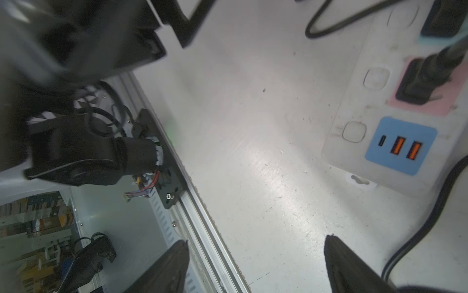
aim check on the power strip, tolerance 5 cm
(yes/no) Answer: No
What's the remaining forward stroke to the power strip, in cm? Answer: 4.2 cm
